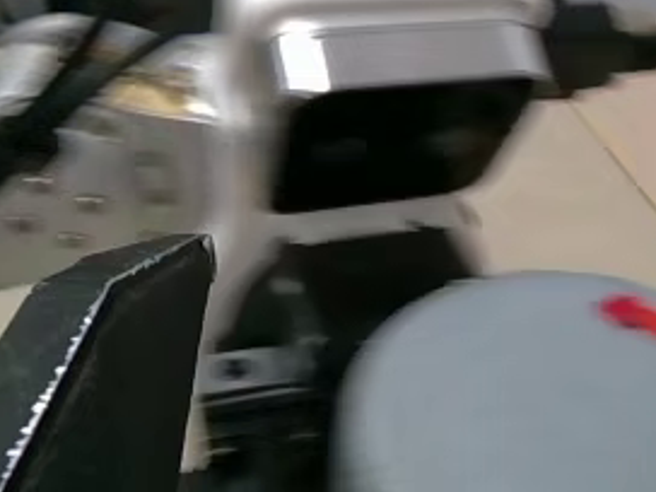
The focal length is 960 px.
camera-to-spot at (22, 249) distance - 258 millimeters
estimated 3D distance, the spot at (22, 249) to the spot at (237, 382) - 117 millimeters
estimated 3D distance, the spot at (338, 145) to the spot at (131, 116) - 94 millimeters
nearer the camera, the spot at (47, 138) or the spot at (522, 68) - the spot at (522, 68)
